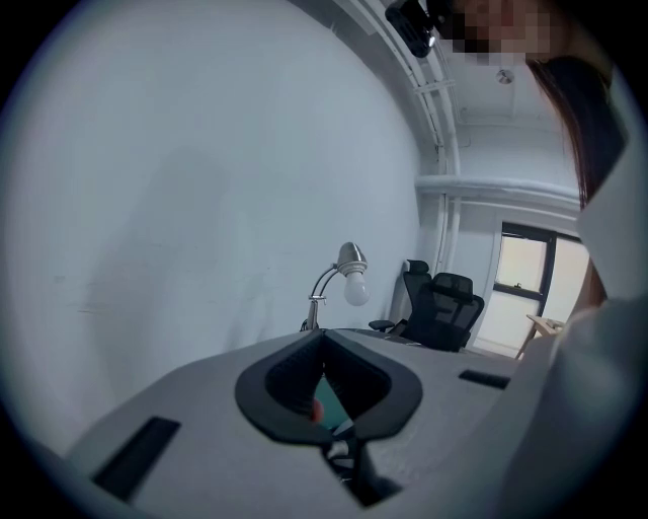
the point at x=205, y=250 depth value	42.5 cm
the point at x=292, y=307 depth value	71.3 cm
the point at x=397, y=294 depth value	176.4 cm
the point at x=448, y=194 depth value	169.8 cm
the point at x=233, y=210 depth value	46.9 cm
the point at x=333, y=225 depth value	81.0 cm
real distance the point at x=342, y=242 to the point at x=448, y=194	199.6 cm
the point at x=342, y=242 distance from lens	88.2 cm
